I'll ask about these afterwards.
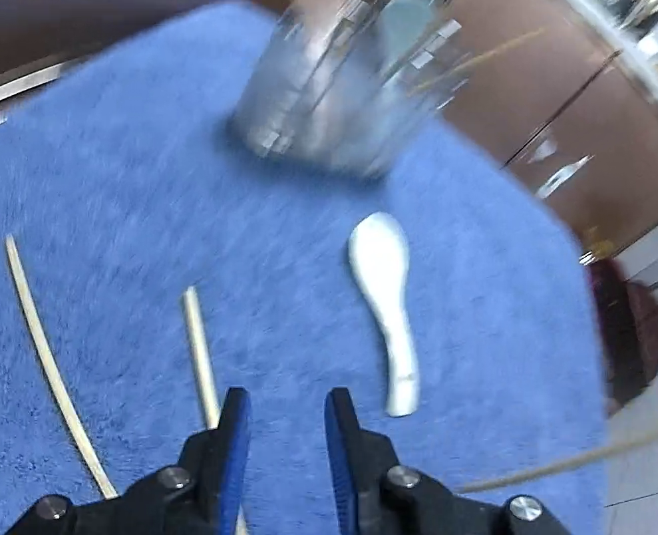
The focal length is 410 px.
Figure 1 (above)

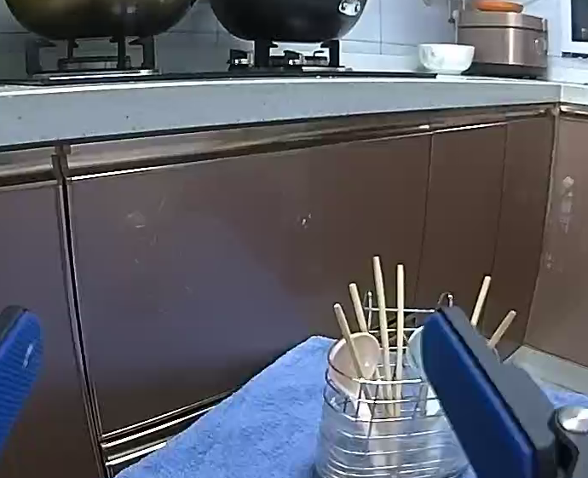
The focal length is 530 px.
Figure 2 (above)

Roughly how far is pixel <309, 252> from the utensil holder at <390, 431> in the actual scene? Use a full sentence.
The segment joining pixel <309, 252> and the utensil holder at <390, 431> has a length of 301 millimeters.
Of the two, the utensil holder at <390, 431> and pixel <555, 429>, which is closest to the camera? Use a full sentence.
Between the utensil holder at <390, 431> and pixel <555, 429>, the one that comes first in depth is pixel <555, 429>.
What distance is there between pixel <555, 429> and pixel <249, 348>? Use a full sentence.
The direct distance between pixel <555, 429> and pixel <249, 348> works out to 577 millimeters.
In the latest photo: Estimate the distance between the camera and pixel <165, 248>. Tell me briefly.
The camera sees pixel <165, 248> at a depth of 520 millimeters.
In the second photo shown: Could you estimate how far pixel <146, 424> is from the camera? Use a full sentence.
From where the picture was taken, pixel <146, 424> is about 563 millimeters away.
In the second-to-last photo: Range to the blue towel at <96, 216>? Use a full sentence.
From where the picture was taken, the blue towel at <96, 216> is about 209 millimeters away.
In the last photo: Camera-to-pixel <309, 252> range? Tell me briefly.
The depth of pixel <309, 252> is 664 millimeters.
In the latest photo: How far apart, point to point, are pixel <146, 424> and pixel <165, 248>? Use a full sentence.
The actual distance between pixel <146, 424> and pixel <165, 248> is close to 215 millimeters.
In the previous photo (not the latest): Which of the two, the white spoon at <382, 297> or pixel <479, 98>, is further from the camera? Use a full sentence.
Of the white spoon at <382, 297> and pixel <479, 98>, the one farther from the camera is pixel <479, 98>.
